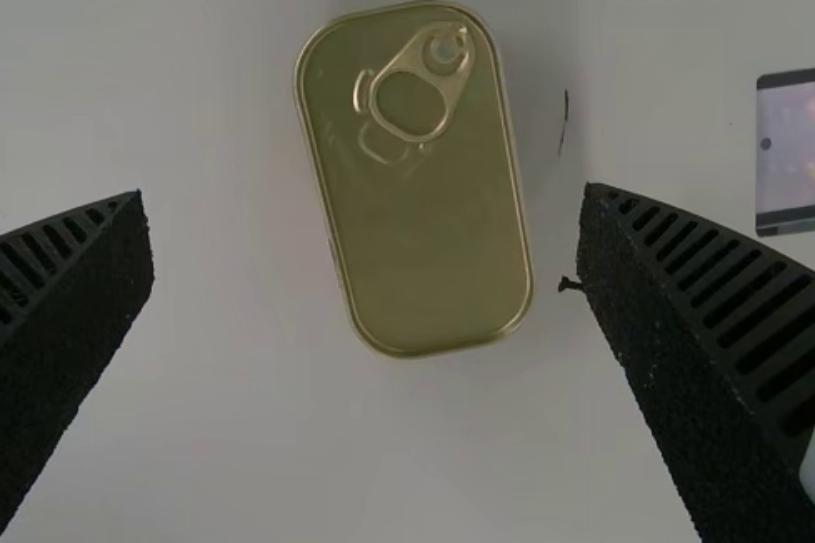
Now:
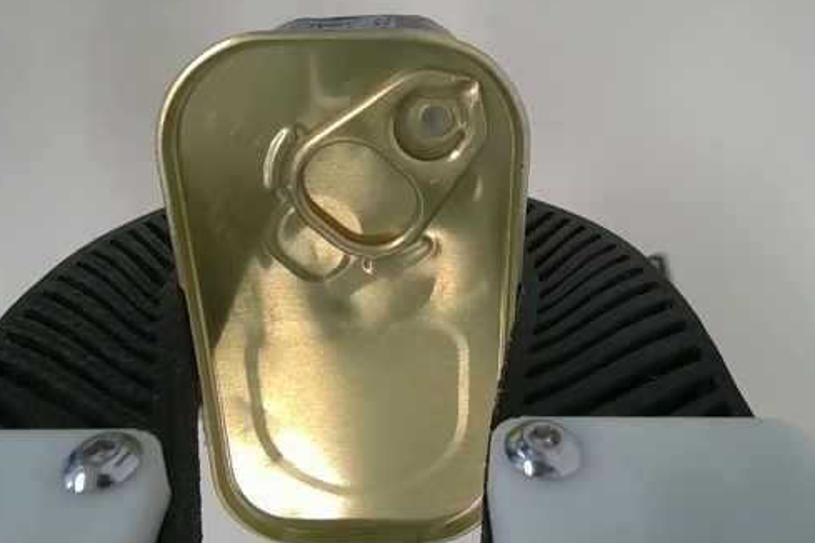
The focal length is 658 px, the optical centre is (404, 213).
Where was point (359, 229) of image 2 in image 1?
moved
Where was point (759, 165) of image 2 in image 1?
out of view
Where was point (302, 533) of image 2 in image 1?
moved
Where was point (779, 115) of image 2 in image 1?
out of view
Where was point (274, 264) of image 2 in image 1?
moved
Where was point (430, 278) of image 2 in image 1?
moved
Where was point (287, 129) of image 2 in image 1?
moved
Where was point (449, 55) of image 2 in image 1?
moved
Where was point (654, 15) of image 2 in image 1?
out of view
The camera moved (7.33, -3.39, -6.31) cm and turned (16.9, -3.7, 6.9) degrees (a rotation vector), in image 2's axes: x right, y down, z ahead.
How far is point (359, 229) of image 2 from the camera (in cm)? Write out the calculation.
Match in image 1: it moved, so can't triangulate
Estimated depth ≈ 9.7 cm
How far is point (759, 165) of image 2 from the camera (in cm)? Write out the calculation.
Match in image 1: out of view, so can't triangulate
Estimated depth ≈ 29.4 cm
